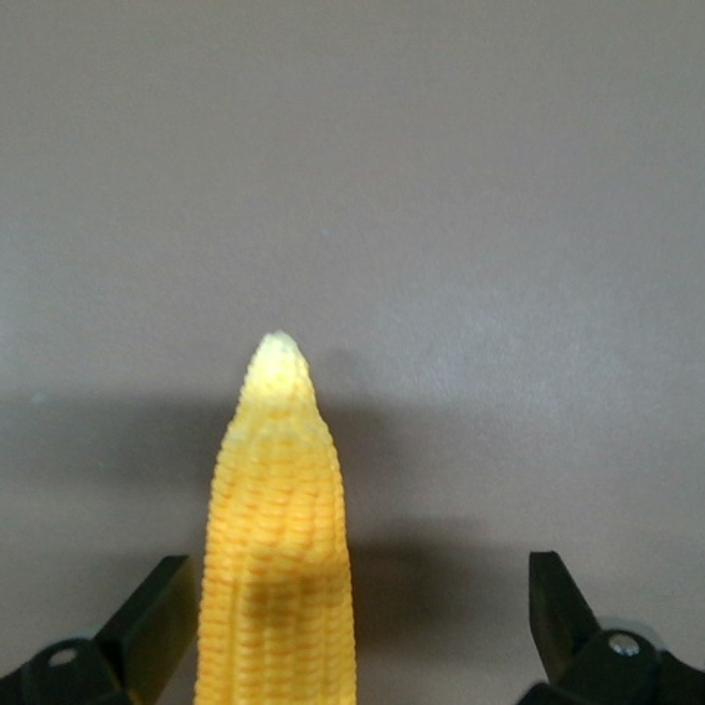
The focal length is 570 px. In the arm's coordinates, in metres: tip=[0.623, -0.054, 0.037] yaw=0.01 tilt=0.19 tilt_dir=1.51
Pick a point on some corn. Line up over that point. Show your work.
Corn: at (275, 617)
Where the gripper would land: (369, 531)
Offset right in the image ≈ -0.023 m
Offset up in the image ≈ -0.011 m
Image right, in the arm's axes = (cos(yaw), sin(yaw)) = (cos(0.01), sin(0.01)) = (1.000, 0.010)
Image up, in the arm's axes = (-sin(yaw), cos(yaw)) = (-0.010, 1.000)
Move = offset right × image right + offset up × image up = -0.023 × (1.000, 0.010) + (-0.011) × (-0.010, 1.000) = (-0.023, -0.011) m
Target = tip + move = (0.623, -0.054) + (-0.023, -0.011) = (0.600, -0.065) m
Distance to move = √((-0.023)² + (-0.011)²) = 0.025 m
Lined up before the move (within 0.02 m)? 0.025 ≥ 0.02, so no
